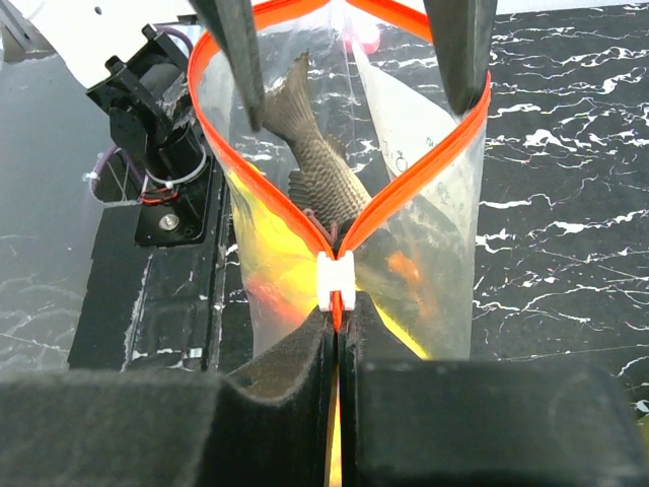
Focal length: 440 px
Tell me how far into the scene point (428, 366) sits, measured from the camera. Answer: 3.2 centimeters.
Compute the depth of point (626, 356) in camera coordinates. Answer: 34.3 centimeters.
How far from the camera would you say point (517, 67) is? Answer: 55.5 centimeters.
